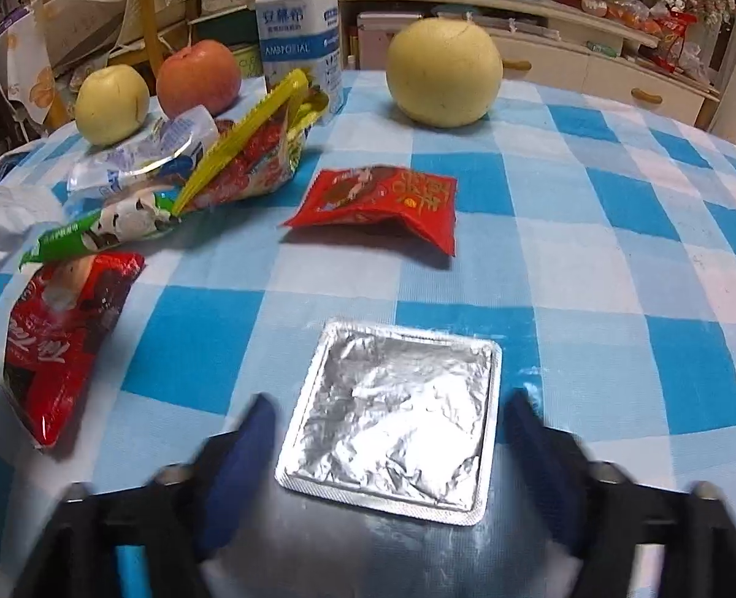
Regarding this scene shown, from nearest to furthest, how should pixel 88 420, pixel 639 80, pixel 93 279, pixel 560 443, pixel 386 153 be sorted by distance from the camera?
pixel 560 443, pixel 88 420, pixel 93 279, pixel 386 153, pixel 639 80

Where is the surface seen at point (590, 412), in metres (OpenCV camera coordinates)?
(0.080, 0.041, 0.114)

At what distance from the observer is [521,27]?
952 millimetres

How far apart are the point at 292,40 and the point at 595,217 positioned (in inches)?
8.53

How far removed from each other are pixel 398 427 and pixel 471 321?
0.053m

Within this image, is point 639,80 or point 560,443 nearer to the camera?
point 560,443

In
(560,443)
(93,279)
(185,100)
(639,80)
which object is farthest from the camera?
(639,80)

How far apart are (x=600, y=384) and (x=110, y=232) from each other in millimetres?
232

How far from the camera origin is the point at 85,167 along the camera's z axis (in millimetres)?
152

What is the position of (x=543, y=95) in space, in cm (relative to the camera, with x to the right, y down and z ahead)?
(15.8, -18.9, 28.2)

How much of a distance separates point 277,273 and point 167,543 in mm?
126

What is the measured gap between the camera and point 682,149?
235 millimetres

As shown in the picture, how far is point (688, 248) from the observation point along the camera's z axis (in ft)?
0.526

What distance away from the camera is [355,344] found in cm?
13.5

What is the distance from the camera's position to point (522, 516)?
3.81 inches

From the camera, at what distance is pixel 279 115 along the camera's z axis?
155 millimetres

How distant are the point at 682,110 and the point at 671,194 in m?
1.387

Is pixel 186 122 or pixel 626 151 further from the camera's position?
pixel 626 151

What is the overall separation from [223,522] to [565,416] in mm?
113

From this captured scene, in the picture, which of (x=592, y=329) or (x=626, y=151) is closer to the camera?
(x=592, y=329)

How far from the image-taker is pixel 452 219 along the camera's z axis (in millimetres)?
165

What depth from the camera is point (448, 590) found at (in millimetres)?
85

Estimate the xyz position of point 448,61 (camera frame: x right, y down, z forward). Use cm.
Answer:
(4.7, -14.3, 19.1)
